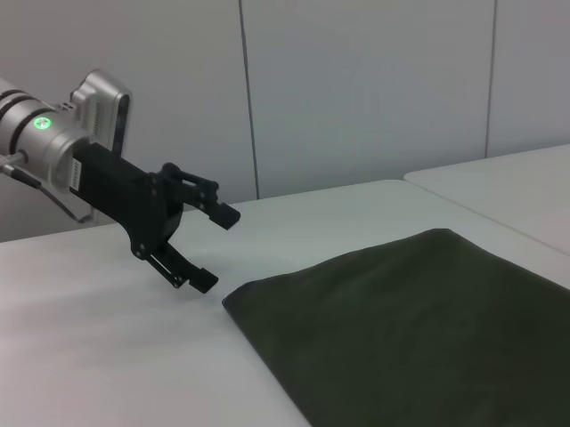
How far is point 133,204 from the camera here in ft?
1.42

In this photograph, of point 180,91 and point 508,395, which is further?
point 180,91

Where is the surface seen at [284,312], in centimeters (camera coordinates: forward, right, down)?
(44.6, -0.5, 8.1)

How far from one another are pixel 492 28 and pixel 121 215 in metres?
0.67

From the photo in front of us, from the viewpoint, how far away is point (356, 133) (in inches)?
33.20

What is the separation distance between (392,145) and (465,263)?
37.9cm

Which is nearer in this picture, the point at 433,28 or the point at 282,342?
the point at 282,342

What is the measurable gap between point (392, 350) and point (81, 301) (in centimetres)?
29.9

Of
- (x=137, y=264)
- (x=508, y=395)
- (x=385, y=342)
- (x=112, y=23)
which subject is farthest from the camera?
(x=112, y=23)

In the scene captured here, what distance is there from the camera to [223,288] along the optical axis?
52.0 centimetres

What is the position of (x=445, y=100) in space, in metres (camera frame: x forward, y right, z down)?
(0.864, 0.247, -0.181)

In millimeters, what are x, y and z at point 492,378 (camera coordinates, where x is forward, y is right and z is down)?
(359, 133, 109)

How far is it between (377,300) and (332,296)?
0.122 ft

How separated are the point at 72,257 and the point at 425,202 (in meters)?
0.44

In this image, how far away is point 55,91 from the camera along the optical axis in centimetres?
71.4

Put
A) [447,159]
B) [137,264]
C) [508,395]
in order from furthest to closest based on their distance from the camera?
[447,159]
[137,264]
[508,395]

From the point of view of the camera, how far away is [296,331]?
16.53 inches

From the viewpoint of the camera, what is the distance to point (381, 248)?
0.56m

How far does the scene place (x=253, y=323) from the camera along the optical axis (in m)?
0.43

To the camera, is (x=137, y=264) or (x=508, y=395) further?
(x=137, y=264)

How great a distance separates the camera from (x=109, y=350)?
43.1cm

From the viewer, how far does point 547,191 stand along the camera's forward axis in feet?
2.36

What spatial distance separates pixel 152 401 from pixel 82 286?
0.706 ft
